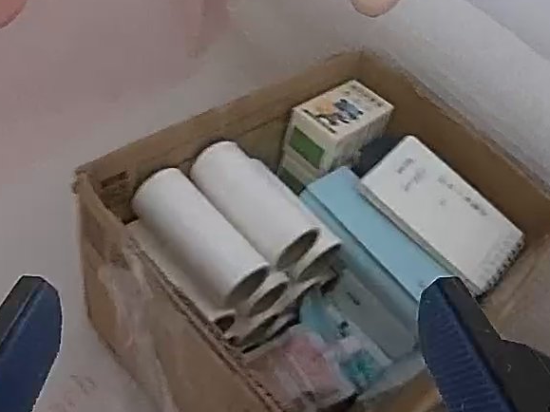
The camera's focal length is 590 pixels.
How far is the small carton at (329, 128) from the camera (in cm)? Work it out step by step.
True size ≈ 6.5 cm
Edge pixels: (314, 96), (347, 166)
Size in pixels = sqrt((347 - 314)^2 + (166 - 96)^2) = 77 px
Depth = focal length * true size / size in pixels = 590 * 6.5 / 77 = 49.8 cm
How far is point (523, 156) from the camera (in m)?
0.472
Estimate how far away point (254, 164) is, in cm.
43.3
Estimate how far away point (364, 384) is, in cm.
42.3
